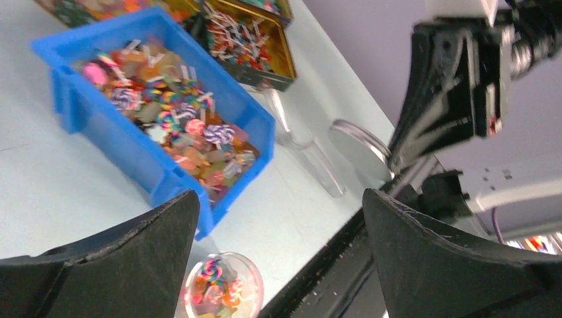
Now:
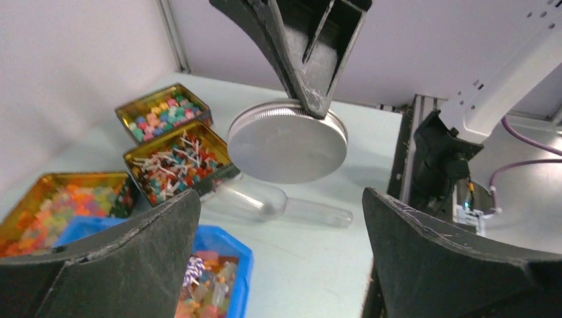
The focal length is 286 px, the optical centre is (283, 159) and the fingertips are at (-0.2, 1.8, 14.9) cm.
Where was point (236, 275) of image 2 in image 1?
[252, 166]
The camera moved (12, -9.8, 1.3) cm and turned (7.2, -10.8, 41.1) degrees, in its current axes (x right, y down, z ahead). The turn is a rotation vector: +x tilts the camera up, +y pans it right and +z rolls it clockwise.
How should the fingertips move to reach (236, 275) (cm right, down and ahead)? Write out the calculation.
In image 1: (252, 166)
Lens distortion: small
Without the rotation = (252, 166) rotated by (-7.2, 10.8, -41.1) degrees = (327, 200)
Disparity in x = 327 - 236 = 91 px
Pixels from centre = 327 - 283 = 44 px
Depth = (focal length * move right - pixels from centre * move ahead) / disparity = (286 * 12 - 44 * 1.3) / 91 = (3432 - 57.2) / 91 = 3374.8 / 91 = 37.1 cm
Right of the camera = (x - centre x) * depth / focal length = (236 - 283) * 37.1 / 286 = -6.1 cm
Down from the camera = (y - centre y) * depth / focal length = (275 - 159) * 37.1 / 286 = 15.0 cm
From the fingertips = (right, down, depth) - fingertips = (-6.1, 15.0, 37.1) - (-0.2, 1.8, 14.9) = (-5.9, 13.2, 22.2) cm
Would closing now pinch that exact spot? no
